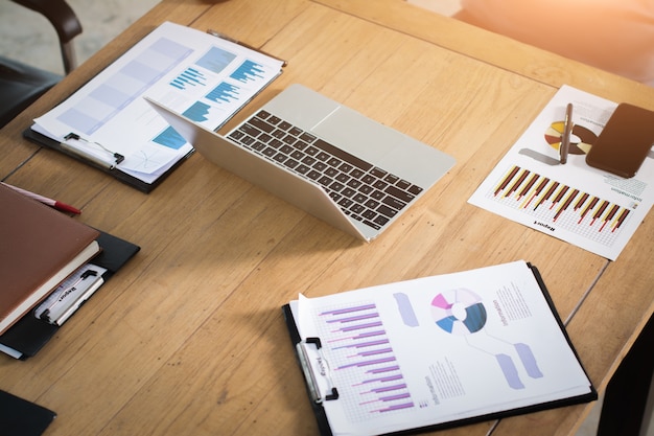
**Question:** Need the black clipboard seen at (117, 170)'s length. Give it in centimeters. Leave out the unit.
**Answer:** 31.0

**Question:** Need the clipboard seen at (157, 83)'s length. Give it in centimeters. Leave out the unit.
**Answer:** 34.5

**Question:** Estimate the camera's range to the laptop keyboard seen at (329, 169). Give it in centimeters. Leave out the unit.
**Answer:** 161.5

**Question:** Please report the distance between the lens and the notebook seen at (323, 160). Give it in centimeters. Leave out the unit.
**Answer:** 162.8

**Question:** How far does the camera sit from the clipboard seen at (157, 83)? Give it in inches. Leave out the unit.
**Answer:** 68.9

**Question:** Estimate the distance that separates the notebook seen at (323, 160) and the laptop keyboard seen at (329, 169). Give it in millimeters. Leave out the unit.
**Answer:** 20

